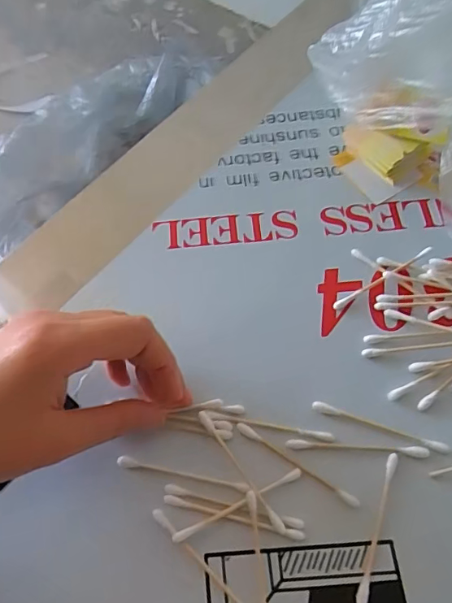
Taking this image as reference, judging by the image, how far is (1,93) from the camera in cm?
108.6

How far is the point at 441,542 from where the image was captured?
0.233 m

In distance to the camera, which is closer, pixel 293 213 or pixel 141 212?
pixel 293 213

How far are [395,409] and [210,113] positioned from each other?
9.96 inches

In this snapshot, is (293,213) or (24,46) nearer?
(293,213)

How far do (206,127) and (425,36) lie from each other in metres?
0.186

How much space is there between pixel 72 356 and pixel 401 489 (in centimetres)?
17.4

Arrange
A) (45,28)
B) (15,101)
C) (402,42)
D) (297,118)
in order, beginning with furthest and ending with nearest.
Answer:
(45,28) → (15,101) → (297,118) → (402,42)

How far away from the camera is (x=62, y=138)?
77.3 centimetres

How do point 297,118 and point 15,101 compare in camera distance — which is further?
point 15,101

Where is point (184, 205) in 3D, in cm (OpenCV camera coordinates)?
(-2.8, -6.6, 33.1)

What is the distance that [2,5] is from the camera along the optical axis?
1.273 metres

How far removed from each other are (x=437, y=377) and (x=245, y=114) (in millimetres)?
240

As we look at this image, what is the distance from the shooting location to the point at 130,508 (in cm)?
26.3

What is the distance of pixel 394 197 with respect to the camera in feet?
1.057

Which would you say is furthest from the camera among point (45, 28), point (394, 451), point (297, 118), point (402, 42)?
point (45, 28)

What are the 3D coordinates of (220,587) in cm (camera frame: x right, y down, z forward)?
(-0.3, 13.6, 23.0)

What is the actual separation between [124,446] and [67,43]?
3.766 ft

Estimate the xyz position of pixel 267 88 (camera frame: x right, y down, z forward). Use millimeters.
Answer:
(32, -164, 373)

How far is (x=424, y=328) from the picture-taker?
277mm

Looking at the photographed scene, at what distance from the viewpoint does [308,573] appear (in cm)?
23.2

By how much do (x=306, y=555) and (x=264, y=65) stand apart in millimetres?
338

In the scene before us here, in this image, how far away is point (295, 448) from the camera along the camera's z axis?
255 mm
